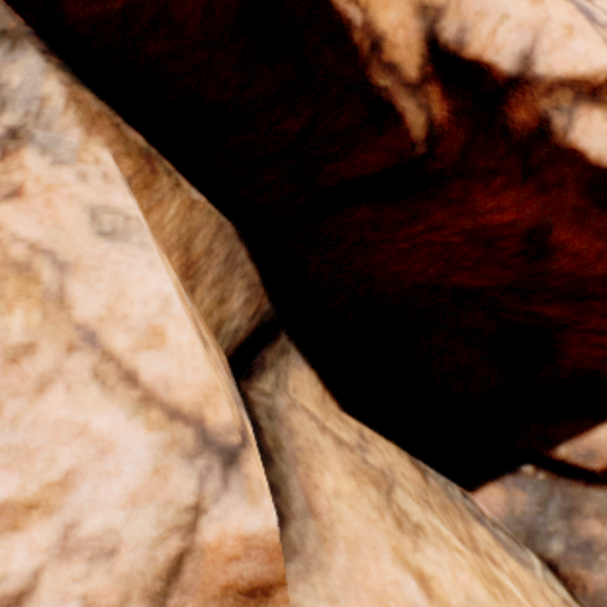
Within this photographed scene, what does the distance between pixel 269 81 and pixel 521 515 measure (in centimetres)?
505

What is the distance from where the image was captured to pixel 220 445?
135 inches

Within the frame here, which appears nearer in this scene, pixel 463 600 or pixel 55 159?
pixel 55 159

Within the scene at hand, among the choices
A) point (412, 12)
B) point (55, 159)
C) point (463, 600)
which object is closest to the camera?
point (55, 159)

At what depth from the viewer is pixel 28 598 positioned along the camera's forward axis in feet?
9.85

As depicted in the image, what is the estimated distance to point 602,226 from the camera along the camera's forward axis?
5.18 metres

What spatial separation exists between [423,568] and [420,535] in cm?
28

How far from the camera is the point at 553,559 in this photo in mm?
6724

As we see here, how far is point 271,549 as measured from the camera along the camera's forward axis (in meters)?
3.35

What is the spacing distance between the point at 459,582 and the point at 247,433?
2282 mm

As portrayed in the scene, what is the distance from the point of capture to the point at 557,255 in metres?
5.32

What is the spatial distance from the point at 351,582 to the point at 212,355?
1.89m

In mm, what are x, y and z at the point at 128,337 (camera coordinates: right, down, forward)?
(-976, 173, 3474)

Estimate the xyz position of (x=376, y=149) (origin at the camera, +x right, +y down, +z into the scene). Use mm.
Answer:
(564, -1215, 4803)

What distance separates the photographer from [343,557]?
4.78m

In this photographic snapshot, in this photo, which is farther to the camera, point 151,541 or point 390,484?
point 390,484

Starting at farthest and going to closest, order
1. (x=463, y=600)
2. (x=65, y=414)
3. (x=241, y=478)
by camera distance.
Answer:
(x=463, y=600) > (x=241, y=478) > (x=65, y=414)

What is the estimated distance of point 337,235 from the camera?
5.77 meters

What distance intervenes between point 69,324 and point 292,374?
2.77m

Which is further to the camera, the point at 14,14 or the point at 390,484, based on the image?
the point at 390,484

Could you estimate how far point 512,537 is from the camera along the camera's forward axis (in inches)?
264

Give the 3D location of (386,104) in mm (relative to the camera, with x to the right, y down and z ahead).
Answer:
(614, -1496, 4552)

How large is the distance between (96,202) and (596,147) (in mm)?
3811
